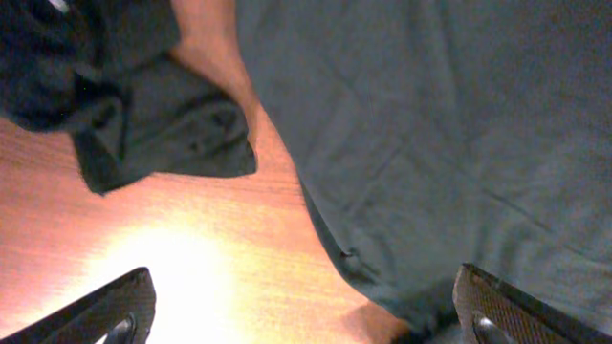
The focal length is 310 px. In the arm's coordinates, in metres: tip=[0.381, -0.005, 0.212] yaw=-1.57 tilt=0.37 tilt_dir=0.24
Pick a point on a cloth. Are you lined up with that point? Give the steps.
Cloth: pixel (436, 99)
Spot straight below the gripper: (326, 185)
Gap right in the picture ~ 0.104 m
Gap up in the picture ~ 0.085 m
Picture right, in the arm's axes = (cos(yaw), sin(yaw)) = (cos(-1.57), sin(-1.57)) = (0.001, -1.000)
Picture up, in the arm's axes = (-sin(yaw), cos(yaw)) = (1.000, 0.001)
Move = gap right * picture right + gap up * picture up = 0.104 * (0.001, -1.000) + 0.085 * (1.000, 0.001) = (0.085, -0.104) m
Goal = tip + move = (0.381, -0.005) + (0.085, -0.104) = (0.466, -0.109) m
Distance to move = sqrt(0.085**2 + (-0.104)**2) = 0.134 m
Lined up (within 0.02 m)? 0.134 >= 0.02, so no
